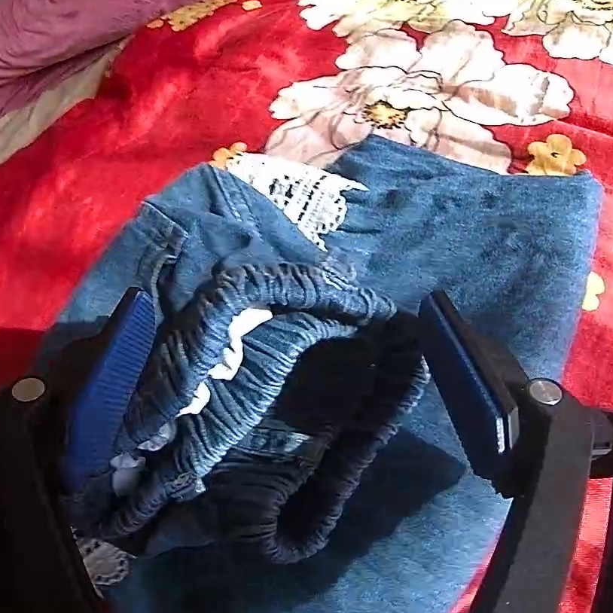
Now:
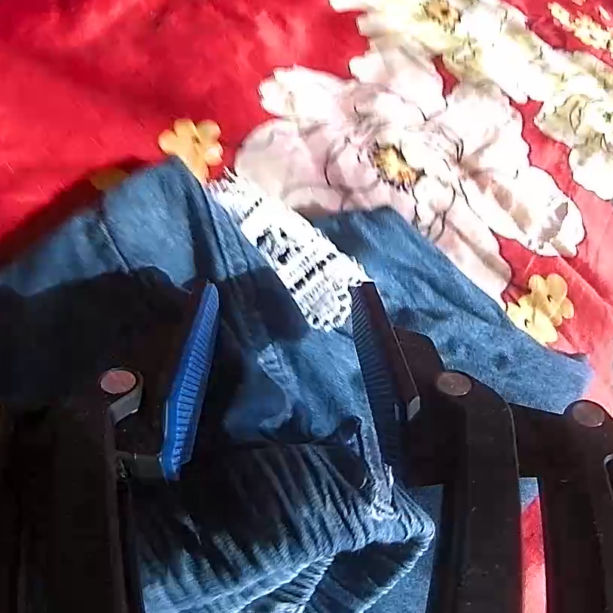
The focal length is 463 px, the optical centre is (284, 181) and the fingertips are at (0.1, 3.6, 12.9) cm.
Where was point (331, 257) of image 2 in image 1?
[323, 177]
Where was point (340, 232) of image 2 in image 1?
[342, 169]
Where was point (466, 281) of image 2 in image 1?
[460, 165]
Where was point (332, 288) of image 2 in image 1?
[329, 198]
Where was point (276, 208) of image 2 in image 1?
[280, 163]
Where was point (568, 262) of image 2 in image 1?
[565, 120]
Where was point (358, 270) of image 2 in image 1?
[352, 182]
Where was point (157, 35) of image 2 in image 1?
[190, 106]
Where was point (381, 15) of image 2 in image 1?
[352, 16]
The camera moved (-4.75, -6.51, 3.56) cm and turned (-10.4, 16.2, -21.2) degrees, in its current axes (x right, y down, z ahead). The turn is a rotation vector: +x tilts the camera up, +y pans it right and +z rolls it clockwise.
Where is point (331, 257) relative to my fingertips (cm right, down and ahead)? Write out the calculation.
Same point in image 1: (323, 177)
Lens distortion: small
Corrected for the turn = (323, 177) rotated by (10.4, -16.2, 21.2) degrees = (208, 83)
Parallax in y = 83 − 257 = -174 px
Pixels from centre = 83 − 181 = -98 px
Depth = (focal length × move down − pixels from centre × move ahead) / parallax = (463 × (-6.51) − (-98) × 3.56) / (-174) = (-3014.13 − (-348.88)) / (-174) = -2665.25 / (-174) = 15.3 cm
Right of the camera = (x − centre x) × depth / focal length = (331 − 284) × 15.3 / 463 = 1.6 cm
Down from the camera = (y − centre y) × depth / focal length = (257 − 181) × 15.3 / 463 = 2.5 cm
Offset = (right, down, depth) − fingertips = (1.6, 2.5, 15.3) − (0.1, 3.6, 12.9) = (1.5, -1.1, 2.4) cm
Is that point where the fingertips would close? no
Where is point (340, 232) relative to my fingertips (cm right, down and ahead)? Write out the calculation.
Same point in image 1: (342, 169)
Lens distortion: small
Corrected for the turn = (342, 169) rotated by (10.4, -16.2, 21.2) degrees = (229, 83)
Parallax in y = 83 − 232 = -149 px
Pixels from centre = 83 − 181 = -98 px
Depth = (focal length × move down − pixels from centre × move ahead) / parallax = (463 × (-6.51) − (-98) × 3.56) / (-149) = (-3014.13 − (-348.88)) / (-149) = -2665.25 / (-149) = 17.9 cm
Right of the camera = (x − centre x) × depth / focal length = (340 − 284) × 17.9 / 463 = 2.2 cm
Down from the camera = (y − centre y) × depth / focal length = (232 − 181) × 17.9 / 463 = 2.0 cm
Offset = (right, down, depth) − fingertips = (2.2, 2.0, 17.9) − (0.1, 3.6, 12.9) = (2.1, -1.6, 5.0) cm
Is that point where the fingertips would close? no
